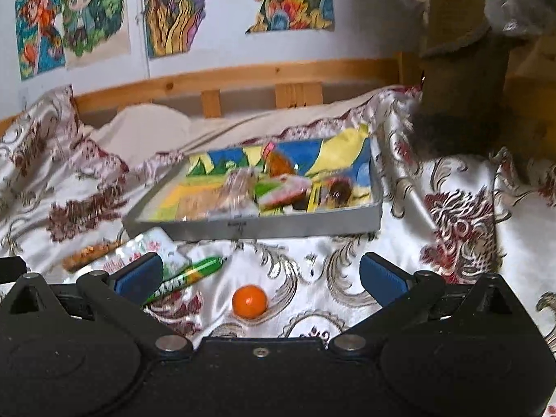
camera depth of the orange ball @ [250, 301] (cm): 26.7
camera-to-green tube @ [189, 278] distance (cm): 31.1
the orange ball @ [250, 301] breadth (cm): 3.6
